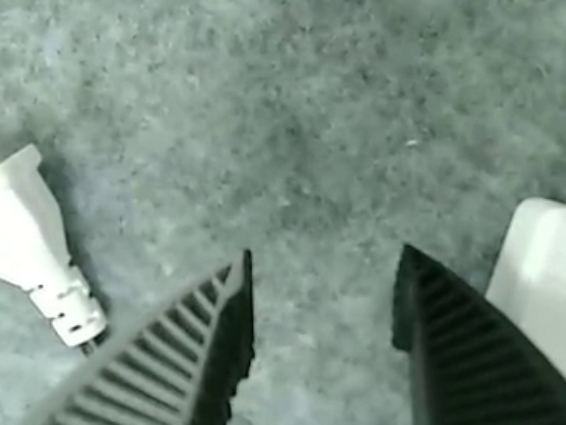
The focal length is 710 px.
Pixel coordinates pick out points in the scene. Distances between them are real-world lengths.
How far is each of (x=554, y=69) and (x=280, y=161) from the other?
0.050 m

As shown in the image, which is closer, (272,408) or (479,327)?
(479,327)

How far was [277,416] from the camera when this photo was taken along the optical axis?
136 millimetres

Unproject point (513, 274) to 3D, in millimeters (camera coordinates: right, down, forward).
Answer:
(38, 10, 118)

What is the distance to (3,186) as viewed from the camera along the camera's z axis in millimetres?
119

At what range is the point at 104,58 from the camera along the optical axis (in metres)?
0.127

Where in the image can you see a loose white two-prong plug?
(0, 223)

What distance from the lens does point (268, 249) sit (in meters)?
0.130

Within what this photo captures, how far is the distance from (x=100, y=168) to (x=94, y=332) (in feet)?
0.098

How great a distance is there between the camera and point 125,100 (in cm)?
12.8

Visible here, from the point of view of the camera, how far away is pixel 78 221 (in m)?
0.133

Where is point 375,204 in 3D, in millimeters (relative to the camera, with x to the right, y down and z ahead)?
(16, -1, 125)

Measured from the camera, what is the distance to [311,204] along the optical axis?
0.416ft

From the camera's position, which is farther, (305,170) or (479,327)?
(305,170)

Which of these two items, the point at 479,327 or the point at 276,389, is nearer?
the point at 479,327

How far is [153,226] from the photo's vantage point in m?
0.132

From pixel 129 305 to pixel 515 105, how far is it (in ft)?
0.257
